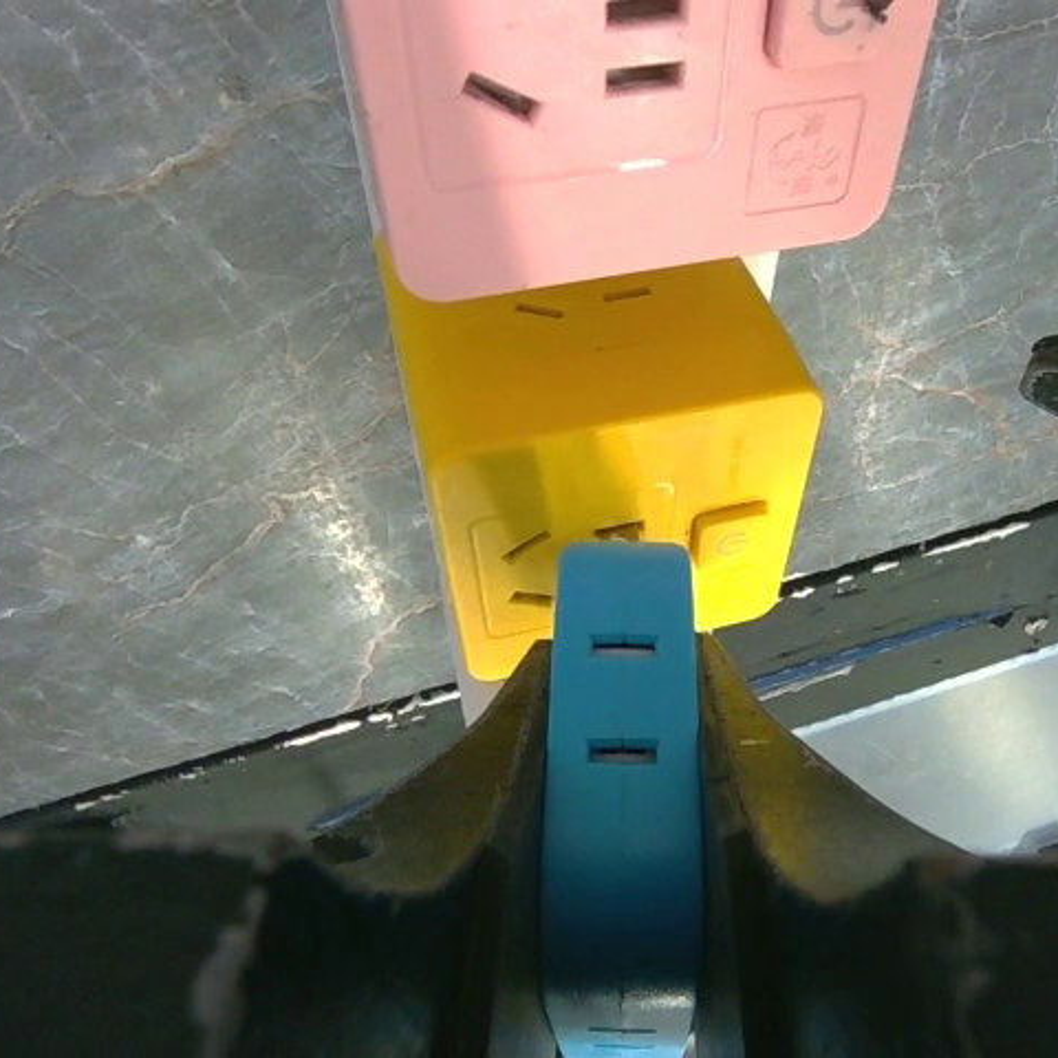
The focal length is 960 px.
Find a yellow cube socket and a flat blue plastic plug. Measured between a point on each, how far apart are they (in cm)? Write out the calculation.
Yellow cube socket: at (613, 422), depth ≈ 13.1 cm
Flat blue plastic plug: at (622, 838), depth ≈ 9.6 cm
Offset in the image plane ≈ 4.6 cm
Depth offset = 13.1 - 9.6 = 3.5 cm
Straight-line distance = √(offset in the image plane² + depth offset²) = √(4.6² + 3.5²) = 5.8 cm
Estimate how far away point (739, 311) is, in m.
0.146
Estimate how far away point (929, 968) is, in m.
0.042
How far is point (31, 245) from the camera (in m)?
0.177
